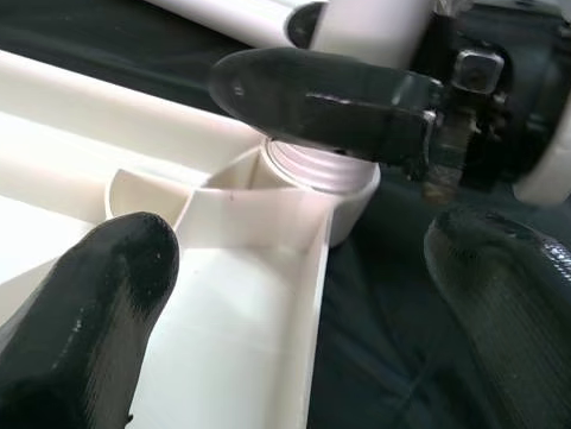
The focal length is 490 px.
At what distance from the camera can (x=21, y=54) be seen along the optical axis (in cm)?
28.4

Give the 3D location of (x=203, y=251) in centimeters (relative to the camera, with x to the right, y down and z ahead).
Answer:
(-3.5, 1.6, 20.6)

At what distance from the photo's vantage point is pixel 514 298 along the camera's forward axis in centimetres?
7.4

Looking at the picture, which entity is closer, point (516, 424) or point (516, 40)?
point (516, 424)

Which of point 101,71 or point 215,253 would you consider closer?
point 215,253

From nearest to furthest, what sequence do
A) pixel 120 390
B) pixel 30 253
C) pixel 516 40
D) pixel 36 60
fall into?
pixel 120 390 < pixel 516 40 < pixel 30 253 < pixel 36 60

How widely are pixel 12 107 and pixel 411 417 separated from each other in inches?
9.00

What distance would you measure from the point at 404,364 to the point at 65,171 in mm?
171

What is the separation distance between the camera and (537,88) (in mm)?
127

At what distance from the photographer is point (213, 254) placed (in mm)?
207

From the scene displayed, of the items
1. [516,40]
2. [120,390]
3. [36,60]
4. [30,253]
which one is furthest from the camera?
[36,60]

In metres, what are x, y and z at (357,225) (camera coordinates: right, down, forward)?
(0.039, 0.006, 0.266)

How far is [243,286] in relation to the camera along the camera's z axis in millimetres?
200

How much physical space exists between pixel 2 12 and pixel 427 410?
348 mm

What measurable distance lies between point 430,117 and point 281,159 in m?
0.081

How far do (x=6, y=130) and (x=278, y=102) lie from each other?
138 millimetres

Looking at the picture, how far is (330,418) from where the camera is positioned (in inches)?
7.43

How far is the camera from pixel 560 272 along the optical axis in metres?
0.070

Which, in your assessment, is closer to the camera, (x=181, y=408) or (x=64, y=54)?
(x=181, y=408)

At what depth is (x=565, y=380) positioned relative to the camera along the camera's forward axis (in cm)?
6.5

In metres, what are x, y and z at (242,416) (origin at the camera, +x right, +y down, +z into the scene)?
(-0.015, 0.068, 0.163)

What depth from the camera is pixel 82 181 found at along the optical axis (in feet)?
0.657
